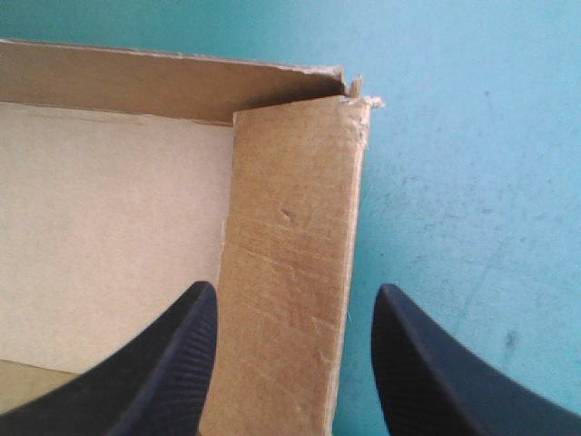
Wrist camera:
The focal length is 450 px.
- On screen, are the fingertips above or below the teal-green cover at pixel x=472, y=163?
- The fingertips appear below the teal-green cover at pixel x=472, y=163 in the photo.
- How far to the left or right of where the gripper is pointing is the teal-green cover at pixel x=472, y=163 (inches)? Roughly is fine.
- Best guess: 4 inches to the right.
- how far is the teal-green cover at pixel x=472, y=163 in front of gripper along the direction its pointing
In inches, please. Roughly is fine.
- It's 6 inches.
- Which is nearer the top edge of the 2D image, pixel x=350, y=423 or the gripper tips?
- The gripper tips are nearer the top of the 2D image than pixel x=350, y=423.
